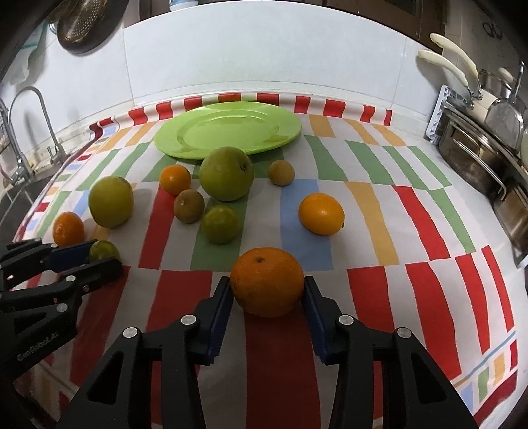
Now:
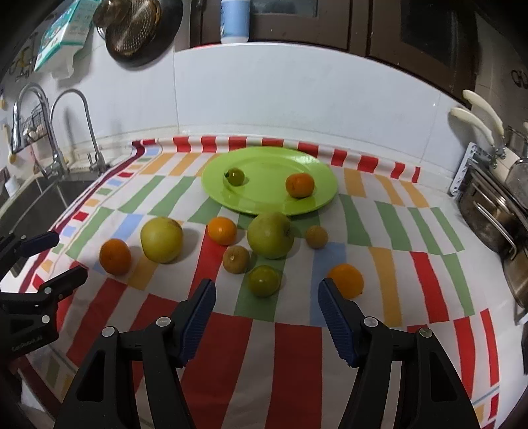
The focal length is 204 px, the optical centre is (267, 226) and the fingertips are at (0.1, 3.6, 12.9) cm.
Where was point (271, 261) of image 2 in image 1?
[230, 203]
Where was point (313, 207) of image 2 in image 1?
[275, 143]
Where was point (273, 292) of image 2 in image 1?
[234, 236]
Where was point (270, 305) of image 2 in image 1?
[232, 251]
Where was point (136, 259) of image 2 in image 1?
[90, 231]
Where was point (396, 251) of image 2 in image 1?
[376, 185]
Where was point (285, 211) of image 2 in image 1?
[242, 149]
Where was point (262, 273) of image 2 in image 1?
[217, 214]
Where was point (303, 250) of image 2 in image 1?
[267, 189]
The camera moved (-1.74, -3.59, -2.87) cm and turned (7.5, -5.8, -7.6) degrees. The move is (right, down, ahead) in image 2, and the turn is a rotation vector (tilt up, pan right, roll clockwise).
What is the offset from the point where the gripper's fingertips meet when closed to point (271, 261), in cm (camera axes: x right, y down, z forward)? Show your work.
Same point in image 1: (230, 203)
Lens distortion: small
Corrected for the turn = (230, 203) rotated by (-7.5, 5.8, 7.6) degrees = (253, 227)
Parallax in y = 227 - 261 = -34 px
Pixels from centre = 227 - 226 = 1 px
Depth = (focal length × move down - pixels from centre × move ahead) / parallax = (204 × (-3.59) - 1 × (-2.87)) / (-34) = (-732.36 - (-2.87)) / (-34) = -729.49 / (-34) = 21.5 cm
Right of the camera = (x - centre x) × depth / focal length = (271 - 267) × 21.5 / 204 = 0.4 cm
Down from the camera = (y - centre y) × depth / focal length = (261 - 226) × 21.5 / 204 = 3.7 cm
Offset = (right, down, depth) - fingertips = (0.4, 3.7, 21.5) - (0.1, 3.6, 12.9) = (0.3, 0.1, 8.6) cm
Between the fingers? no
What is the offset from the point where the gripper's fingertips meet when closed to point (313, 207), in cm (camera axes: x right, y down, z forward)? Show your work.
Same point in image 1: (275, 143)
Lens distortion: too large to triangulate
Depth by eye ≈ 25.9 cm
Right of the camera ≈ 6.1 cm
Down from the camera ≈ -2.6 cm
Offset = (right, down, depth) - fingertips = (6.1, -2.6, 25.9) - (0.1, 3.6, 12.9) = (6.0, -6.2, 13.0) cm
Between the fingers? no
